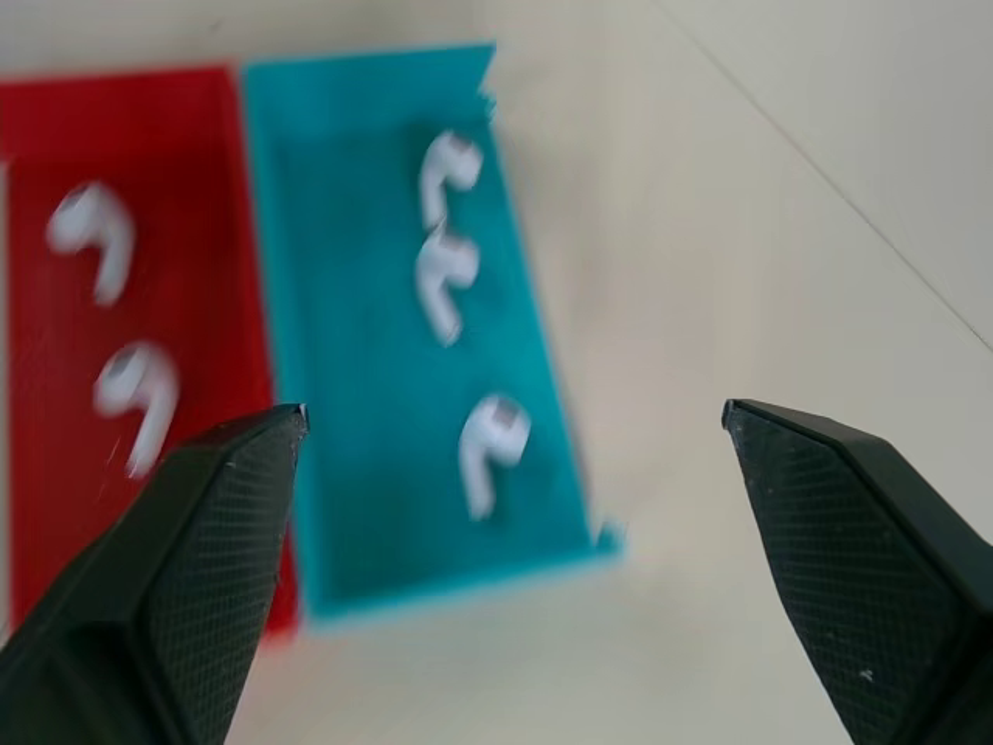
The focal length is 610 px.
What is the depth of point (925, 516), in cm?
6.4
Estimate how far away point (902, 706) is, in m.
0.06
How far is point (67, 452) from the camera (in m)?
0.19
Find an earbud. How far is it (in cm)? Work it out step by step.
Pixel: (90, 216)
Endpoints: (65, 199), (128, 275)
Size in the image = sqrt((128 - 65)^2 + (275 - 199)^2) = 99 px
Physical size ≈ 3.4 cm
Depth = focal length * physical size / size in the image = 610 * 3.4 / 99 = 20.9 cm
